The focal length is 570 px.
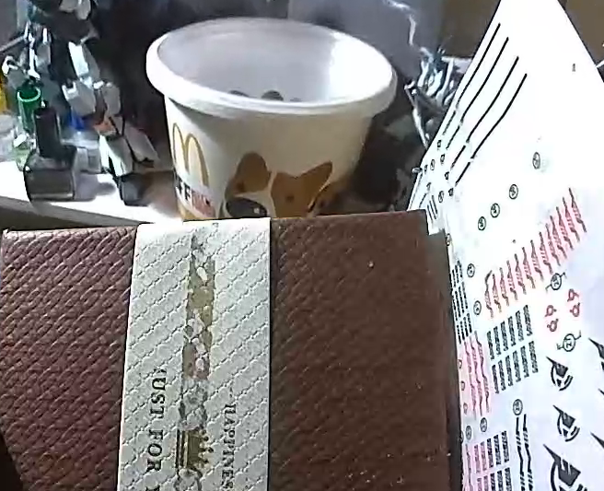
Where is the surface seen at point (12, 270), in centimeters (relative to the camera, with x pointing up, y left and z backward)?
(-0.5, 5.8, -10.4)

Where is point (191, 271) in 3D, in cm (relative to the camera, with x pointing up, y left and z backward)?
(-0.5, 2.0, -10.4)

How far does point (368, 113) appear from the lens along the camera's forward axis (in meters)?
0.349

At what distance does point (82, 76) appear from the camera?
418 millimetres

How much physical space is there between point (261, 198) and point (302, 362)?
285 mm

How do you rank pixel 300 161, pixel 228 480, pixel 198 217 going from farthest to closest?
pixel 198 217 → pixel 300 161 → pixel 228 480

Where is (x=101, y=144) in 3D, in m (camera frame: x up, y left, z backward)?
(0.088, 0.172, -0.463)

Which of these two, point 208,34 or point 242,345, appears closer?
point 242,345

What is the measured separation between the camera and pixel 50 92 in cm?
44.5

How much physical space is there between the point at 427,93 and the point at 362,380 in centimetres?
29.8

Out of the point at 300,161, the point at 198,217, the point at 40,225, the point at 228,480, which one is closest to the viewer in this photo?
the point at 228,480

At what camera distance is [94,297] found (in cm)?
10.2

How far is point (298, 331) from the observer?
10.0cm

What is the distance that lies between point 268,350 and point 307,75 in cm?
37.9

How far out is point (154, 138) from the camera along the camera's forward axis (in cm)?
48.2

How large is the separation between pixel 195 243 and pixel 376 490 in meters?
0.056

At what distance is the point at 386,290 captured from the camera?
10.4 cm

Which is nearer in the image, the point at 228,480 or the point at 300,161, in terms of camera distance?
the point at 228,480

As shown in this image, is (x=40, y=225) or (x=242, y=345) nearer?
(x=242, y=345)

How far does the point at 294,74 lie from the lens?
44.6cm

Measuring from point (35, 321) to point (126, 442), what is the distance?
30 mm

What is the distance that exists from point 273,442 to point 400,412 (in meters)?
0.022

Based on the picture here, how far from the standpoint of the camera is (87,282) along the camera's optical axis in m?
0.103
